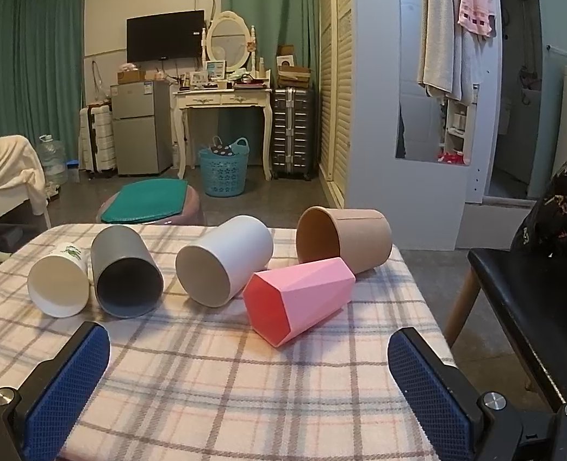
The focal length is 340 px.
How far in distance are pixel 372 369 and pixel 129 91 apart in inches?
109.71

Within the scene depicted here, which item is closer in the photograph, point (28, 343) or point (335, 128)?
point (28, 343)

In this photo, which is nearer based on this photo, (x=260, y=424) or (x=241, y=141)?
(x=260, y=424)

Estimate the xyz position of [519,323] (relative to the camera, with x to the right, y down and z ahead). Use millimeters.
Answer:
(355, 135, 393)

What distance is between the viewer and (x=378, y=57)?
1205mm

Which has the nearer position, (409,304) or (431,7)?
(409,304)

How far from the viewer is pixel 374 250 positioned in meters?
0.369

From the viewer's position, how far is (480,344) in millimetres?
983

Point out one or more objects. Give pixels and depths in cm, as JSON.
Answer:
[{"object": "plain white cup", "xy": [224, 266], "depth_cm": 30.8}, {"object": "pink faceted cup", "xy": [297, 300], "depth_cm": 27.1}, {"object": "grey cup", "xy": [124, 272], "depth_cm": 33.6}, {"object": "white printed cup", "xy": [58, 280], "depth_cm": 28.3}, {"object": "brown cup", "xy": [344, 239], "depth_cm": 34.0}]

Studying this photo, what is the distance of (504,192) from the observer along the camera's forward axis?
1.589m

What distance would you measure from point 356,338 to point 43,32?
403.9 centimetres

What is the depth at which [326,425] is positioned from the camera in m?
0.210

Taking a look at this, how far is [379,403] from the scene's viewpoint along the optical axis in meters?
0.227

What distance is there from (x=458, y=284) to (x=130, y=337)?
4.547 feet

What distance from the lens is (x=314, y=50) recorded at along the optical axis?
254.3 centimetres

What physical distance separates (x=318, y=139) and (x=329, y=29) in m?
0.887

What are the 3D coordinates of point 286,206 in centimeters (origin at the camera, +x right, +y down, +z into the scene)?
(2.1, -14.6, 207.6)

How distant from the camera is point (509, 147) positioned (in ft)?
7.425
